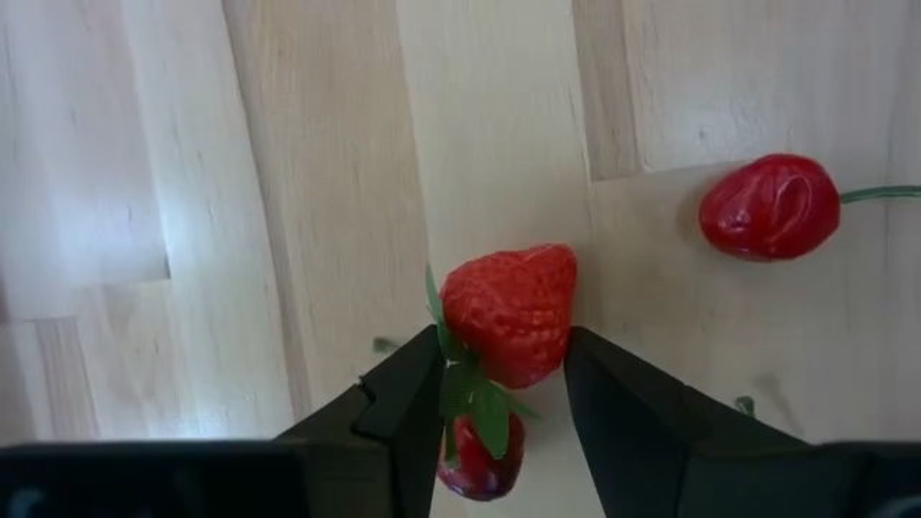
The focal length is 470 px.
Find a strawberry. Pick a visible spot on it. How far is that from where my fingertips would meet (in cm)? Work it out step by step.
Where the fingertips would meet: pixel (507, 344), depth ≈ 11.0 cm
Strawberry: pixel (507, 295), depth ≈ 9.6 cm
Ahead = object depth − fingertip depth = 9.6 − 11.0 = -1.4 cm
Right of the fingertips ≈ -0.1 cm
Down from the fingertips ≈ -1.2 cm
Total distance = √(ahead² + right² + down²) = √((-1.4)² + (-0.1)² + (-1.2)²) = 1.8 cm
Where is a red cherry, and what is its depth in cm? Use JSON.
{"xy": [481, 476], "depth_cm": 10.8}
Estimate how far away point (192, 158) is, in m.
0.141
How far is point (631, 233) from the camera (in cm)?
11.4
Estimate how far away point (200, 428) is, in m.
0.153
